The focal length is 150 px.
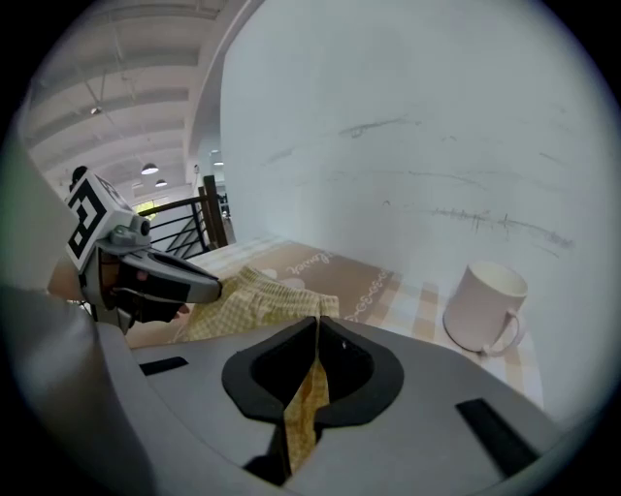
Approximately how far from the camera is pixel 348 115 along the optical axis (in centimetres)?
23.5

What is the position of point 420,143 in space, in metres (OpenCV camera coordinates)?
(0.166, -0.161, 0.176)

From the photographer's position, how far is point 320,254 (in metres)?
0.381

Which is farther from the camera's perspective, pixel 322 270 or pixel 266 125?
pixel 266 125

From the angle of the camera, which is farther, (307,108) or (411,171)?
(307,108)

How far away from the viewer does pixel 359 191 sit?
0.281 metres

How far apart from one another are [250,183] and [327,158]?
44.1 cm

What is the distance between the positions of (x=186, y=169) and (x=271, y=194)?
4.443 metres

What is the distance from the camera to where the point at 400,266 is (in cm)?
26.5

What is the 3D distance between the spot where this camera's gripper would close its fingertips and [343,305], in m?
0.126

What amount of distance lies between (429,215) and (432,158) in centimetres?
9.2

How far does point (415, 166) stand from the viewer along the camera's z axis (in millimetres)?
195

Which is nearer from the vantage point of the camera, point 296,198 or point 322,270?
point 322,270

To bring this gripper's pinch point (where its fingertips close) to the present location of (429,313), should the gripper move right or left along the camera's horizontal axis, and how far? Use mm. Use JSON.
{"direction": "right", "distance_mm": 174}

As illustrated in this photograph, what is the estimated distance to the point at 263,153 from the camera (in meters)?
0.469

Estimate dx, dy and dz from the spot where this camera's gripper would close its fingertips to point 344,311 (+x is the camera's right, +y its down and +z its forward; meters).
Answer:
(0.050, 0.045, 0.097)

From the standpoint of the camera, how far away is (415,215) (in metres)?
0.220

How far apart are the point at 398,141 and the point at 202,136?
11.689 ft

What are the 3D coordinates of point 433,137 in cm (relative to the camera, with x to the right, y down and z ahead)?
(18.1, -16.7, 15.9)

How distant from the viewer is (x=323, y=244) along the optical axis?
0.397m

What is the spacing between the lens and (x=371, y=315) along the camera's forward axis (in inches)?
7.50

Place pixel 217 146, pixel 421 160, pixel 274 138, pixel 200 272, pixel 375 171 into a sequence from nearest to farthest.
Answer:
pixel 200 272 → pixel 421 160 → pixel 375 171 → pixel 274 138 → pixel 217 146

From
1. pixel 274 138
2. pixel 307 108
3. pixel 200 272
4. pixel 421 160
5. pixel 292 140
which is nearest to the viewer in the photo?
pixel 200 272

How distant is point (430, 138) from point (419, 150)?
0.027 m

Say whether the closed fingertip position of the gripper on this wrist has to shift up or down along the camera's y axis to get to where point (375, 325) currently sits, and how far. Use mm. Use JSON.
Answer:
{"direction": "down", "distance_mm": 55}

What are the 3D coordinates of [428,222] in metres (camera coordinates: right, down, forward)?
(0.187, -0.038, 0.208)

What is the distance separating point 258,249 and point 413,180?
17.12 inches
